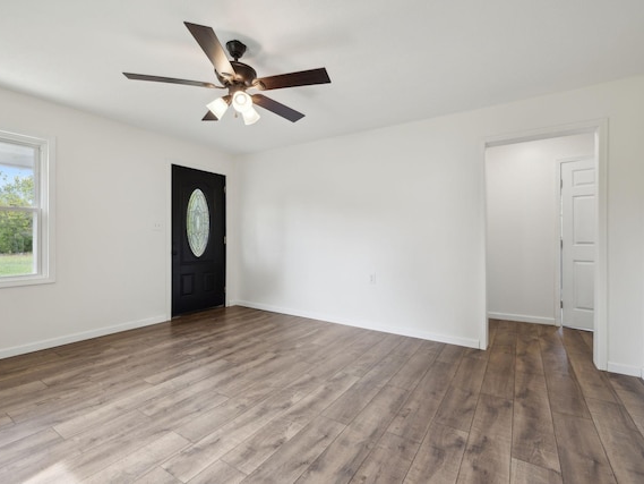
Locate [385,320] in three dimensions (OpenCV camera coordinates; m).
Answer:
(0.80, 0.98, 3.79)

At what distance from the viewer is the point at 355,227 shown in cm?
402

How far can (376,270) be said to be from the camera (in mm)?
3857

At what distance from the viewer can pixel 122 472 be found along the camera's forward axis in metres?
1.54

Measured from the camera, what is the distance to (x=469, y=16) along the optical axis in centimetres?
187

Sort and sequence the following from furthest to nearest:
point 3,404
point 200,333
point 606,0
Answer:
point 200,333 → point 3,404 → point 606,0

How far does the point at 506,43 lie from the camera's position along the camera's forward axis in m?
2.12

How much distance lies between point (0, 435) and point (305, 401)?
1.82 m

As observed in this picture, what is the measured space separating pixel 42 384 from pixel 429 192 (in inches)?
157

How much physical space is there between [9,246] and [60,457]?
2474mm

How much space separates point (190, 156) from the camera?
14.9 ft

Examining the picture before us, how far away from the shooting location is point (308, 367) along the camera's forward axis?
278cm

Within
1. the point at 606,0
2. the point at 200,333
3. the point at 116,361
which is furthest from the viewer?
the point at 200,333

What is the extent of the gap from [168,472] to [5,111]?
3.57 m

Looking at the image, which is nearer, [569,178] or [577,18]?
[577,18]

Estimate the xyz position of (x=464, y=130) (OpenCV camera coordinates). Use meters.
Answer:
(1.56, -1.21, 3.28)

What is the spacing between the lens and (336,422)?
1956 mm

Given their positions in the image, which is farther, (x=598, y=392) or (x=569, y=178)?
(x=569, y=178)

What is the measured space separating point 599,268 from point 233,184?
4868mm

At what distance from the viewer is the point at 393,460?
5.29ft

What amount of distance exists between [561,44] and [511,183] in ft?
7.86

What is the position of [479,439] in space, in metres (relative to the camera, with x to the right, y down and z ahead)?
(0.93, 1.16, 1.77)

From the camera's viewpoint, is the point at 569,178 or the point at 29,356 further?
the point at 569,178
